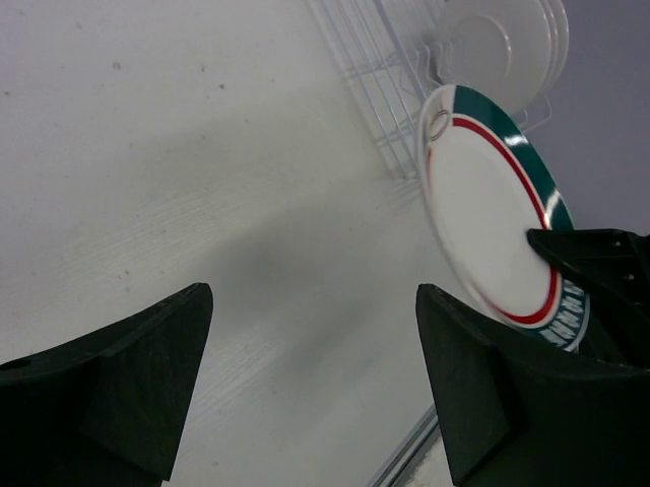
- closer to camera (pixel (299,19) vs pixel (42,327)): Pixel (42,327)
- pixel (634,165) vs pixel (466,81) nearer camera: Pixel (466,81)
- sensor-to-pixel (68,347) distance: 8.8 cm
- proximity winner pixel (270,30) vs pixel (154,430): Pixel (154,430)
- distance from pixel (270,30) to pixel (466,81): 29.3 cm
